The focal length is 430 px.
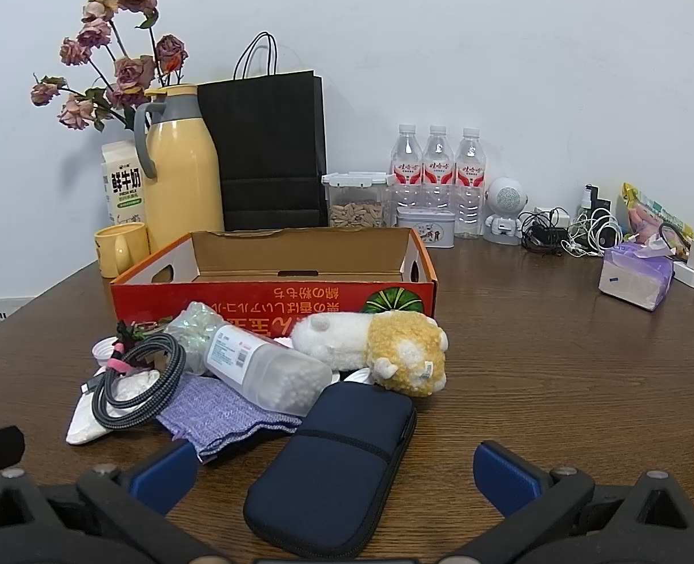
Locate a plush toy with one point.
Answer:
(380,347)

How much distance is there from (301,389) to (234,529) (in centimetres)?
11.0

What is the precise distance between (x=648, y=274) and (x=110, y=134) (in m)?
1.101

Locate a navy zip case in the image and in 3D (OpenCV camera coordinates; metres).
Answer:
(336, 478), at (-0.006, 0.105, 0.212)

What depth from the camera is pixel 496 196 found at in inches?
30.92

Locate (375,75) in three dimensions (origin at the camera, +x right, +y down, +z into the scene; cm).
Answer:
(5.8, -42.0, 78.5)

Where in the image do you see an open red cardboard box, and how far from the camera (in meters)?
(273, 290), 0.378 meters

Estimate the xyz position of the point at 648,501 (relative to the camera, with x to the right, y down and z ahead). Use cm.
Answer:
(6.5, 4.3, 6.4)

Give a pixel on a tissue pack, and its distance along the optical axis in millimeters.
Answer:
[633,272], 509 millimeters

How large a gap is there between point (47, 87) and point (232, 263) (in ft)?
1.935

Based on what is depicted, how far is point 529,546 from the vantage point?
0.187 feet

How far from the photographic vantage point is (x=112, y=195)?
2.351 ft

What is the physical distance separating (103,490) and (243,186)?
0.756m

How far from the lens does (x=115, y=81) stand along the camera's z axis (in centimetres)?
81.0

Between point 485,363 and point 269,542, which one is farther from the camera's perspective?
point 485,363

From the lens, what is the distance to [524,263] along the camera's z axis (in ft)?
2.240

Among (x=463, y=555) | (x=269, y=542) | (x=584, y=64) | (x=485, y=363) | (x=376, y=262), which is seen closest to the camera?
(x=463, y=555)

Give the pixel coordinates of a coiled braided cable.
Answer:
(141, 382)

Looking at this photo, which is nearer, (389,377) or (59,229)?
(389,377)

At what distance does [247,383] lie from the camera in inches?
10.63

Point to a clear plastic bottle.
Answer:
[267, 370]

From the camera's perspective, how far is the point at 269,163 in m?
0.757

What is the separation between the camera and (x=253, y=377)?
0.882 ft
